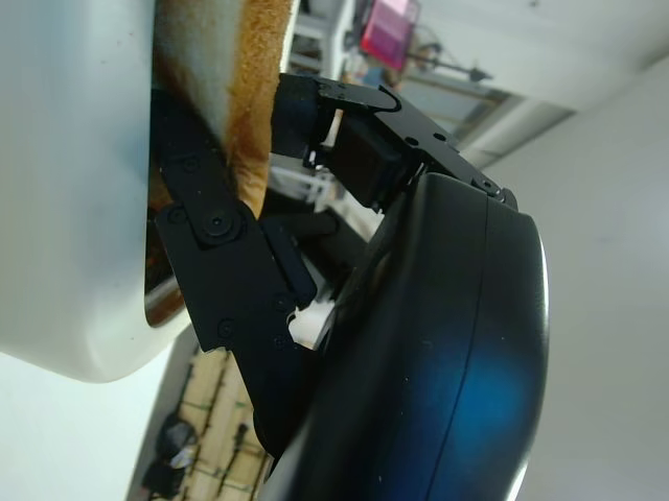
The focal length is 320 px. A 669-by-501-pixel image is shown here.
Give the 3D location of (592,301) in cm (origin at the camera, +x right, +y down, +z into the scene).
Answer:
(205.4, 42.0, 240.7)

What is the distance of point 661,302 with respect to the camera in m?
1.970

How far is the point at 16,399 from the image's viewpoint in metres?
0.246

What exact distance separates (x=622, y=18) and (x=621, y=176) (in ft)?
3.972

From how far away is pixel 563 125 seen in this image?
3.431 meters

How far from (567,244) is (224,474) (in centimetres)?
420.9

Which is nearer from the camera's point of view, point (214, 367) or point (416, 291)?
point (416, 291)

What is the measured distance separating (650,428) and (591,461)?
0.447 m

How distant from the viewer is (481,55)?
294.5 cm

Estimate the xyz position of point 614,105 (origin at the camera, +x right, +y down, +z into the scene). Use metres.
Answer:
(2.687, -1.316, 2.869)

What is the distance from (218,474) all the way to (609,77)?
556.3 centimetres

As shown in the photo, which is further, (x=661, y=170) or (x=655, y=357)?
(x=661, y=170)

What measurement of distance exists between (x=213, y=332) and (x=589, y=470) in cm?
297.1

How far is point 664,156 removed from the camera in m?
2.264

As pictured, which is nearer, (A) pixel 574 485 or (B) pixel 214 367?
(A) pixel 574 485

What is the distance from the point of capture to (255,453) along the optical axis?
353.5 cm

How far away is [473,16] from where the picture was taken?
2.627 m

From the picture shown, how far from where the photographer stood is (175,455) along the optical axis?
3223 mm

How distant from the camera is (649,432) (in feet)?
5.805

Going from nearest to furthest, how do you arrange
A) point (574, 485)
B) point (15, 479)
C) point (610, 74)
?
point (15, 479) → point (574, 485) → point (610, 74)

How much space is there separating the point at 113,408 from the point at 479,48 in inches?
142.70

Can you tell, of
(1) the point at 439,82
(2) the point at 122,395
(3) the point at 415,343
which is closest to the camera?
(3) the point at 415,343

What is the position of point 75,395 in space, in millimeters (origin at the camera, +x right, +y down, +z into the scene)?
(-261, 155, 324)
